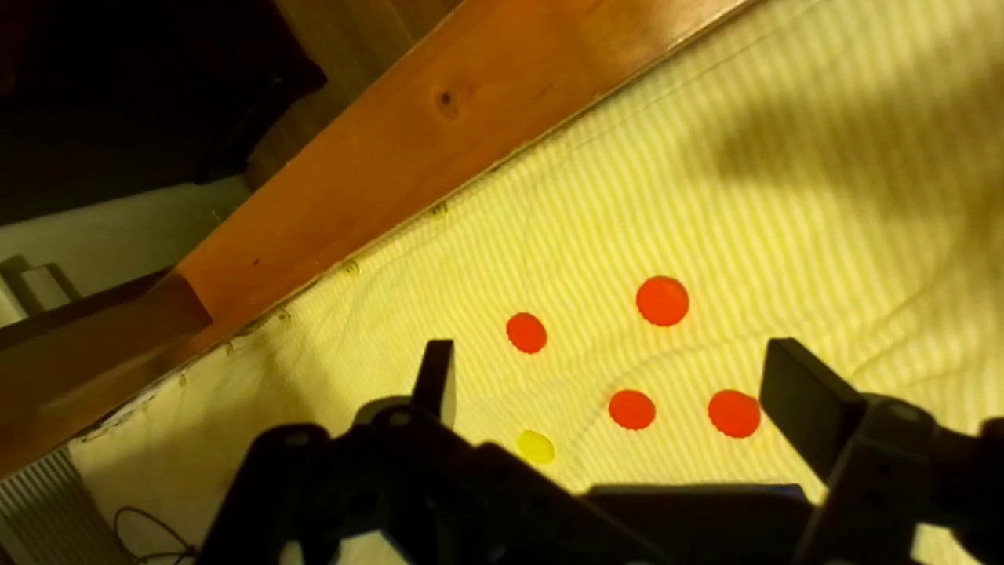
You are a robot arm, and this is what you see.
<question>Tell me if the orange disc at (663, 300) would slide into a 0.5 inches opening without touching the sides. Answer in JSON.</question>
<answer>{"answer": false}</answer>
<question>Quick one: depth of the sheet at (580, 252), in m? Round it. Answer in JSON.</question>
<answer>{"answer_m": 0.37}</answer>
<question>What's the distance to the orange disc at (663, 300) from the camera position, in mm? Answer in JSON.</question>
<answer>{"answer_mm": 357}</answer>
